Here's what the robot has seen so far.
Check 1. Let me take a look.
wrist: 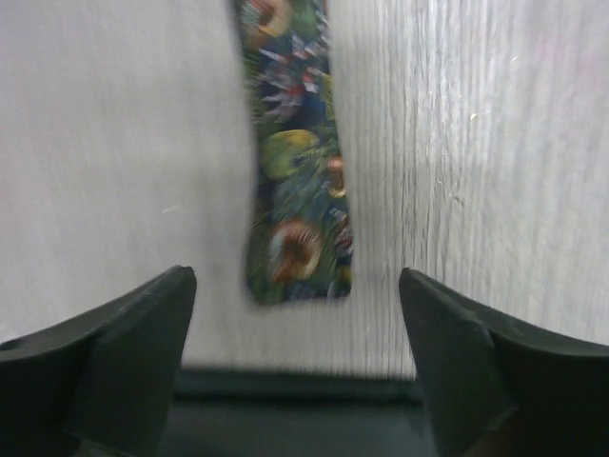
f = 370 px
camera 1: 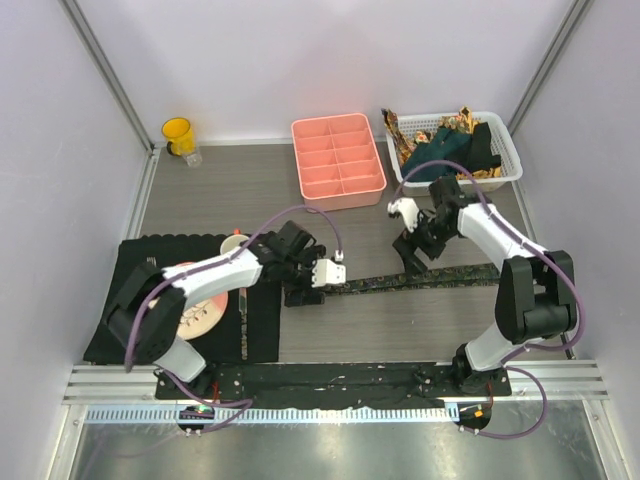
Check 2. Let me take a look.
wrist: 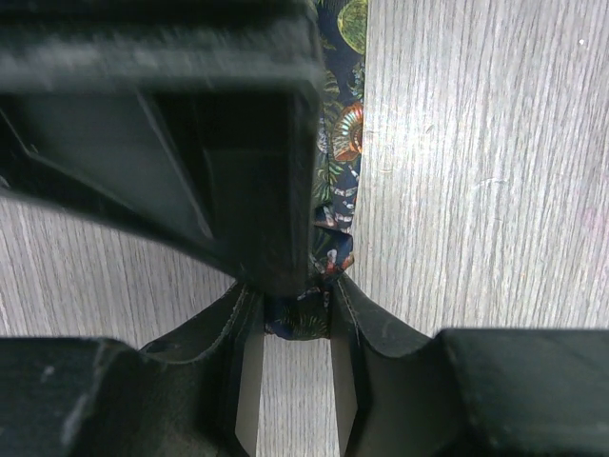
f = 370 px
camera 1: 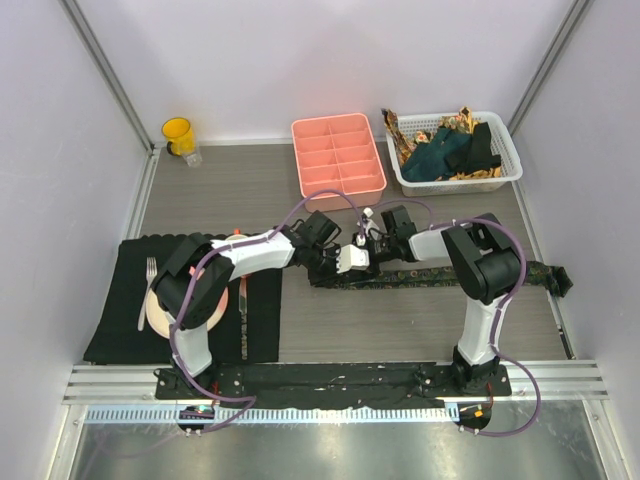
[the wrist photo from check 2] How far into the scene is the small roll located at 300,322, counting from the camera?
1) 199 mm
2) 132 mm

2)

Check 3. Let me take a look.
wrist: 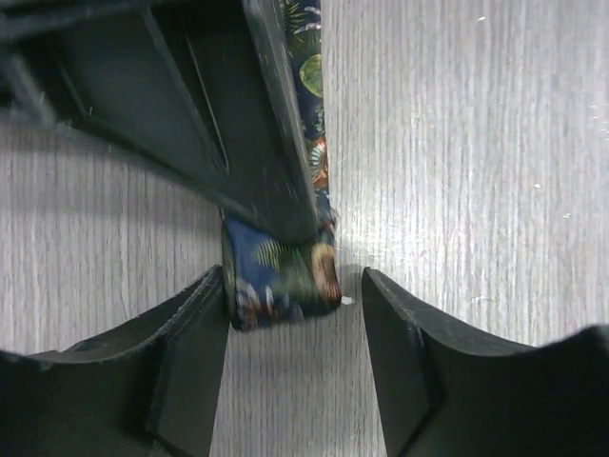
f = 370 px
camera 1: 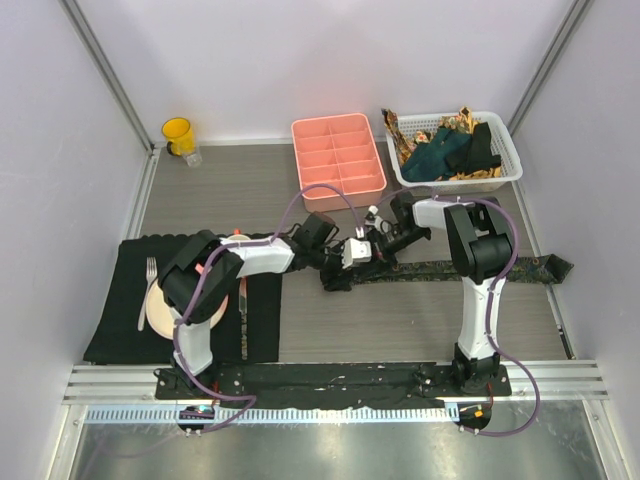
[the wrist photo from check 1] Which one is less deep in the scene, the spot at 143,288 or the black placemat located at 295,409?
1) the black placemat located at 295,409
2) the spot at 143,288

2)

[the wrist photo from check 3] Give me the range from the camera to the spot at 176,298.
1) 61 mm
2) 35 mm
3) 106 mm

3)

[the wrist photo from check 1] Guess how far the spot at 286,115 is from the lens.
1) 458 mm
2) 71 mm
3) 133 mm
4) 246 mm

3)

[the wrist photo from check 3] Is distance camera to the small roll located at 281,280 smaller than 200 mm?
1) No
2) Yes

2)

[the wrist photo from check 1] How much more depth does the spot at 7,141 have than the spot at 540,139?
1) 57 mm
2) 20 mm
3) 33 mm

3)

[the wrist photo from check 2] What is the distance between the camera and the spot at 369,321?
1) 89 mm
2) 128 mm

1)

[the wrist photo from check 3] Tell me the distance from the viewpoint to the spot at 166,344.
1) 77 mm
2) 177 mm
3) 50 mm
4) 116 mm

1)

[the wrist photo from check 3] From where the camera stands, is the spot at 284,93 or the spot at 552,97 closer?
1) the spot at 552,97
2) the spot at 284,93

2)

